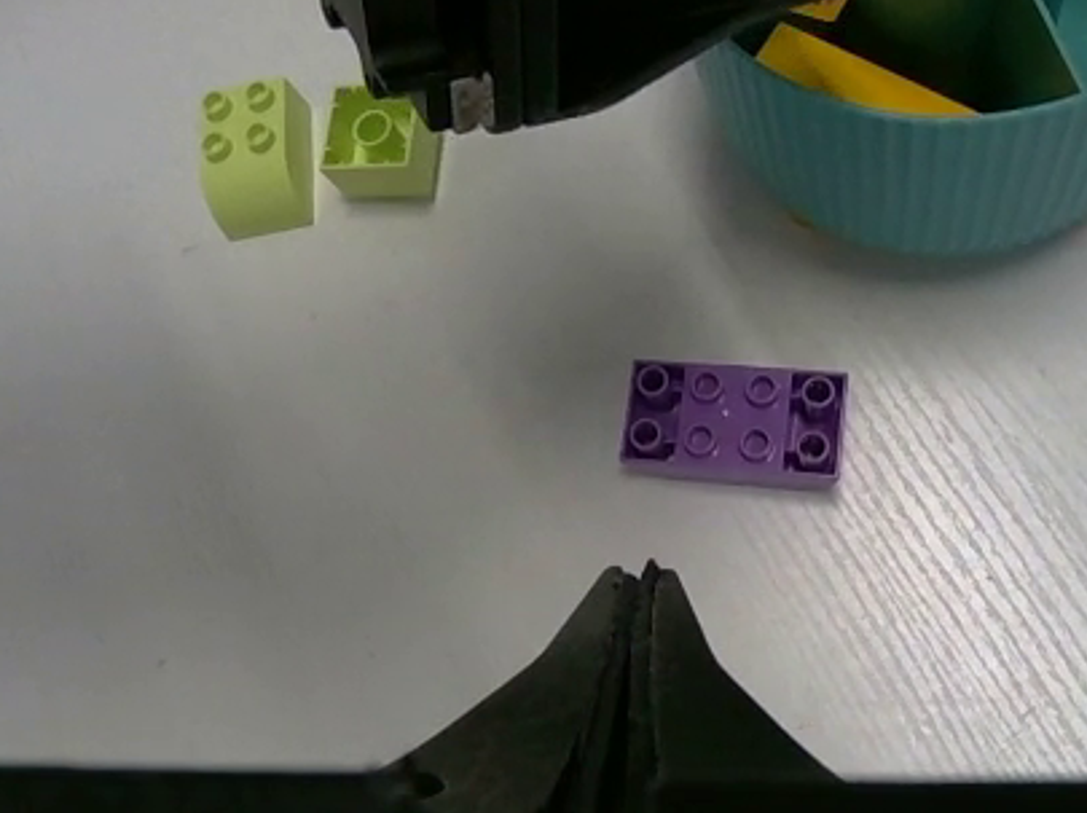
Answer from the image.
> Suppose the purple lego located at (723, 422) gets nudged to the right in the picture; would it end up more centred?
no
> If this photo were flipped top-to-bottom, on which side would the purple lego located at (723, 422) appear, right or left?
right
